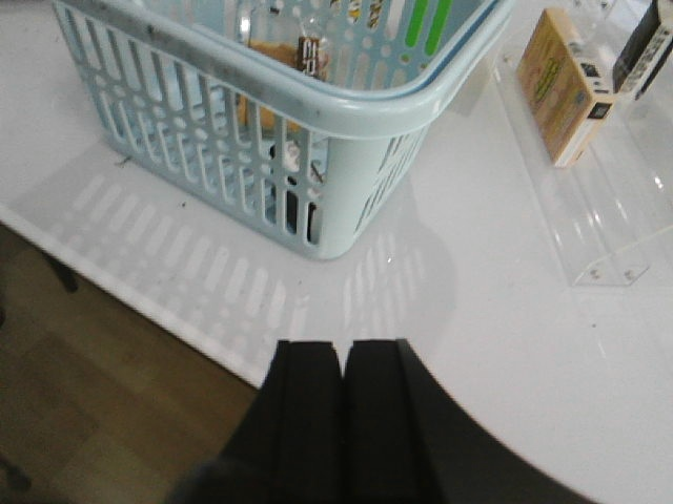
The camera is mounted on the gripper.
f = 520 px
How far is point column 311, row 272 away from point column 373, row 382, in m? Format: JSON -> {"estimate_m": 0.328}
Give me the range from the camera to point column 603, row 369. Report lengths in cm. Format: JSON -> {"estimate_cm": 40.2}
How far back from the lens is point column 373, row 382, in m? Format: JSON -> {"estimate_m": 0.097}
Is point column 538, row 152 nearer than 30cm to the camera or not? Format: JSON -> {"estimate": false}
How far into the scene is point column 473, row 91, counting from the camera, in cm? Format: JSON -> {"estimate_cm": 59.8}
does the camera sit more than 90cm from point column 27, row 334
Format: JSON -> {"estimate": true}
